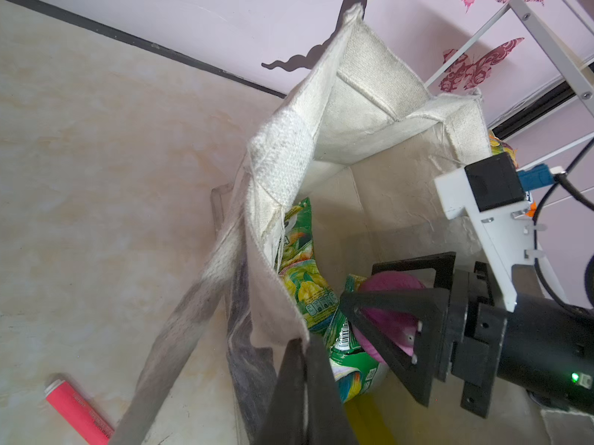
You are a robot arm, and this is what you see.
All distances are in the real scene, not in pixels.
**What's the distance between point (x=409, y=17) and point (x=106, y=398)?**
Straight-line distance, point (x=409, y=17) to point (x=106, y=398): 0.705 m.

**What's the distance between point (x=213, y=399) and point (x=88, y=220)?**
Straight-line distance, point (x=213, y=399) to point (x=88, y=220): 0.242 m.

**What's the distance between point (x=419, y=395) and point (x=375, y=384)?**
Straight-line distance, point (x=419, y=395) to point (x=375, y=384): 0.129 m.

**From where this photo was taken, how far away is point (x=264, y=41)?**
Point (x=264, y=41) lies at roughly 0.473 m from the camera.

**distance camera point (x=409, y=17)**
Relative to the camera, point (x=409, y=17) sits at a depth of 0.466 m.

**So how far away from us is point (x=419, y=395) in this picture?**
Relative to the camera, point (x=419, y=395) sits at a depth of 0.156 m.

